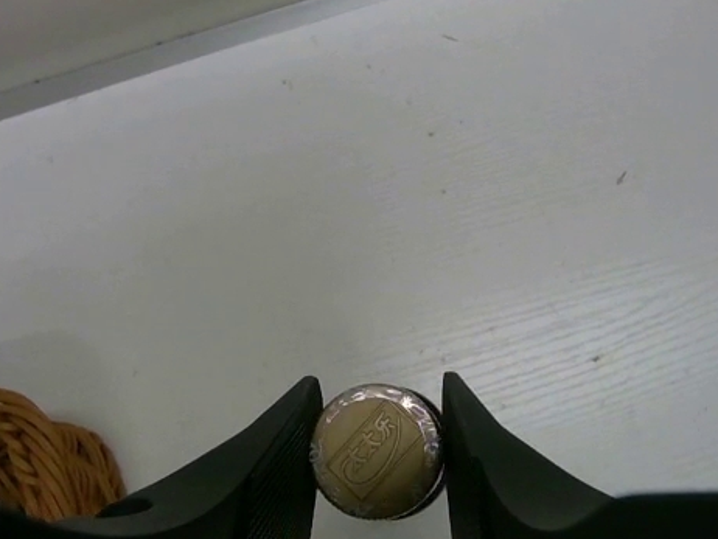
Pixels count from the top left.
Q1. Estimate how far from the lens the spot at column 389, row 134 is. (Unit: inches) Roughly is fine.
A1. 13 in

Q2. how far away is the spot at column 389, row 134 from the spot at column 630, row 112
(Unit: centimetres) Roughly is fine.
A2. 12 cm

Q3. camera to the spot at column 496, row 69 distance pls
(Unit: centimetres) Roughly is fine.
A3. 32 cm

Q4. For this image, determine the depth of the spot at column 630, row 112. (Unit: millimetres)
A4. 305 mm

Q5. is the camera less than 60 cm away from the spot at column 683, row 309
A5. Yes

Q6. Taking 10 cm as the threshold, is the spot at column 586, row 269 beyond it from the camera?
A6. Yes

